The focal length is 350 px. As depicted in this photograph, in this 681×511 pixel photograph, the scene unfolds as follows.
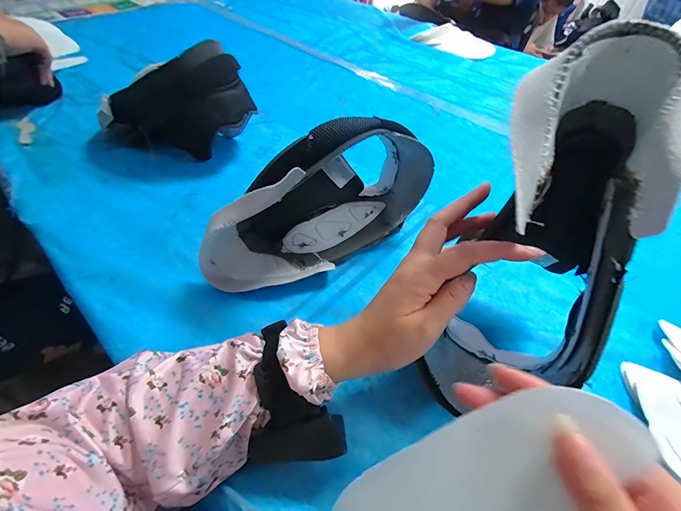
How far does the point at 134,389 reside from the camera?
254mm

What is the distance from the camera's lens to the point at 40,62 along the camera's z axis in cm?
60.7

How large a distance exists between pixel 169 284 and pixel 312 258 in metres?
0.164

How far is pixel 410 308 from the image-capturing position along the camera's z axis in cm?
23.5

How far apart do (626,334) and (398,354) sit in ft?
0.986

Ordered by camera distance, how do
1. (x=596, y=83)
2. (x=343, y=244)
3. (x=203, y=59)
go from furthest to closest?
1. (x=203, y=59)
2. (x=343, y=244)
3. (x=596, y=83)

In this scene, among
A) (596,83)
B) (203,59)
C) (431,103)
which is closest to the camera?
(596,83)

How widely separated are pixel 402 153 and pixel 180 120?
1.049ft

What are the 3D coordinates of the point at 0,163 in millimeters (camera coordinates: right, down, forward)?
(-517, -140, 532)

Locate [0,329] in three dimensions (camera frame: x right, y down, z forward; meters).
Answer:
(-0.545, 0.119, 0.561)

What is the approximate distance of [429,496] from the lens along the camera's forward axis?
0.574 feet

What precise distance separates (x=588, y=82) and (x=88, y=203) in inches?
22.69

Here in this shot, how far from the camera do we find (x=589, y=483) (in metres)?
0.152

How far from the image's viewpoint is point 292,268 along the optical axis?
405 millimetres

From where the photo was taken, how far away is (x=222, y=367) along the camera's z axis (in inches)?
10.37

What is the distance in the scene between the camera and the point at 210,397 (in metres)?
0.254

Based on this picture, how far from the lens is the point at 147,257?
420mm

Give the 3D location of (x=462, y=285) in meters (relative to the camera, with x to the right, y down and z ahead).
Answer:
(0.086, 0.021, 0.247)

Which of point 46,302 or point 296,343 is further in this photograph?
point 46,302

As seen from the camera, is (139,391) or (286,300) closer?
(139,391)

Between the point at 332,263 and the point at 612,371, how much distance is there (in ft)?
1.009

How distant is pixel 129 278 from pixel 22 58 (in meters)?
0.487
